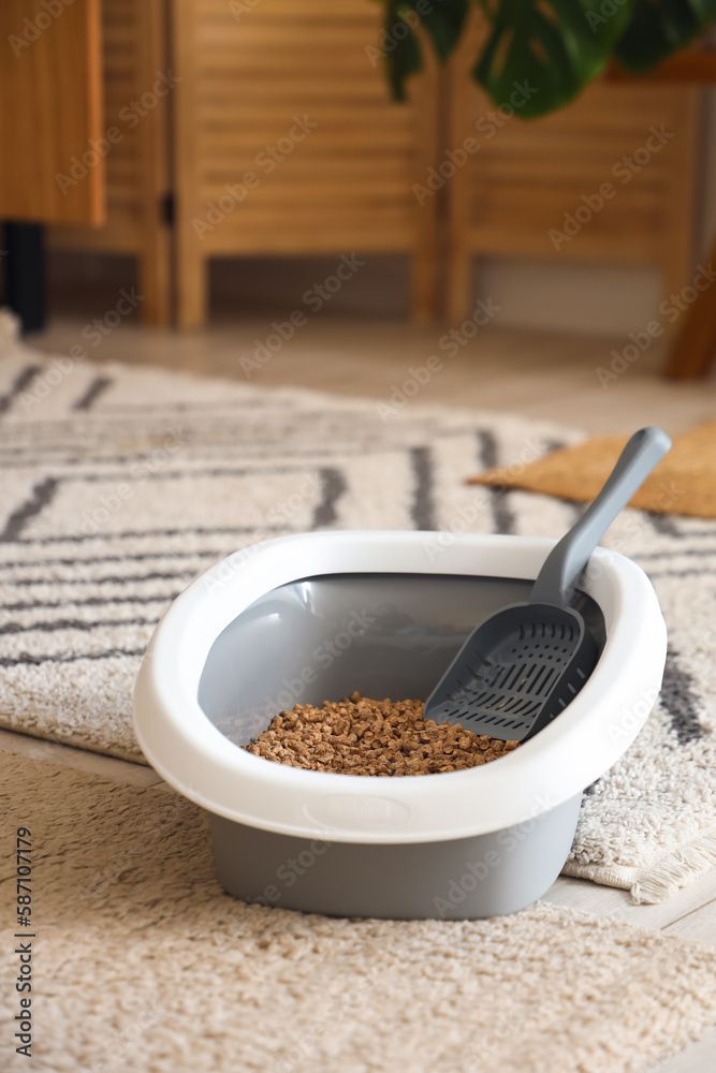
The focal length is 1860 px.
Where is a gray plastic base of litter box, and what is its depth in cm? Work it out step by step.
Location: (397, 871)
Edge pixels: (217, 875), (561, 865)
Size in pixels = sqrt((561 - 217)^2 + (875 - 865)^2) = 344 px
True size ≈ 20.8 cm
Depth = focal length * true size / size in pixels = 1860 * 20.8 / 344 = 112.5 cm
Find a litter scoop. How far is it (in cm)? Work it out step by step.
Location: (541, 628)
Edge pixels: (477, 733), (659, 430)
Size in pixels = sqrt((659 - 477)^2 + (733 - 430)^2) = 353 px
True size ≈ 24.6 cm
Depth = focal length * true size / size in pixels = 1860 * 24.6 / 353 = 129.6 cm
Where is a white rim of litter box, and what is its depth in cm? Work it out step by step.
Location: (396, 797)
Edge pixels: (134, 711), (658, 681)
Size in pixels = sqrt((658 - 134)^2 + (711 - 681)^2) = 525 px
True size ≈ 31.2 cm
Depth = focal length * true size / size in pixels = 1860 * 31.2 / 525 = 110.5 cm
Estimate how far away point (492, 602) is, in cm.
135.0
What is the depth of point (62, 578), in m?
1.744
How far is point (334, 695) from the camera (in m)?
1.349
